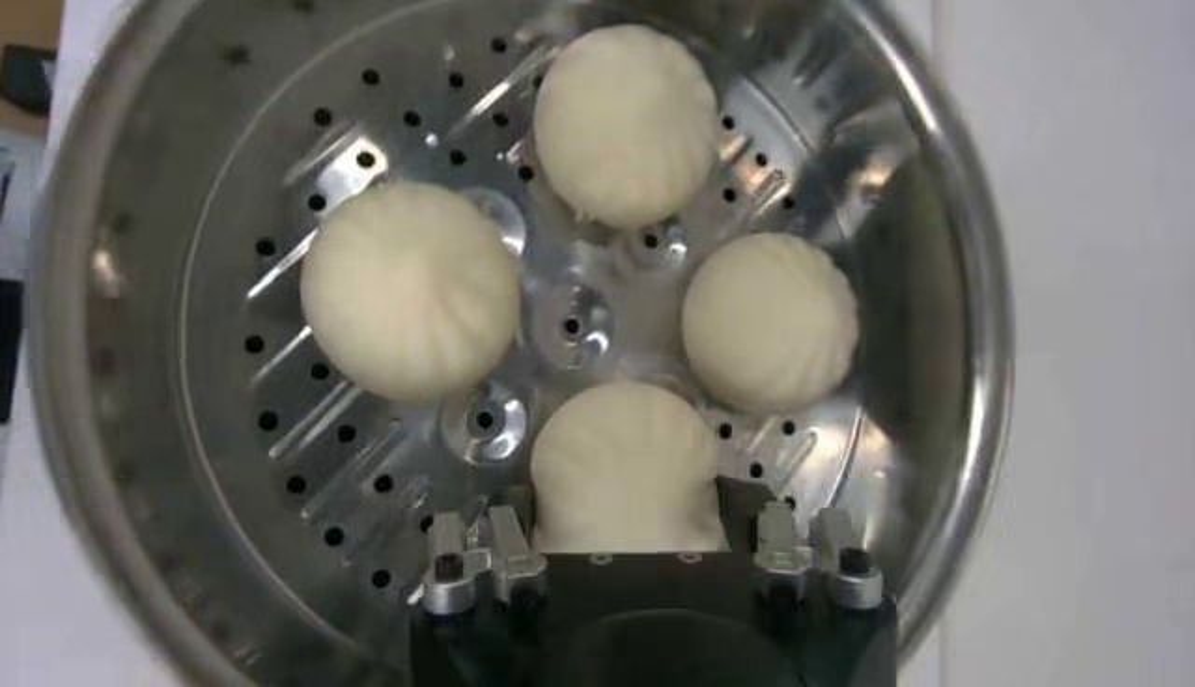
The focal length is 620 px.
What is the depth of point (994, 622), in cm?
43.4
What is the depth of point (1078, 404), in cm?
42.2
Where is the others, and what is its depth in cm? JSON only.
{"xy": [409, 290], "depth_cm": 19.3}
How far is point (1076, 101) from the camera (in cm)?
42.4
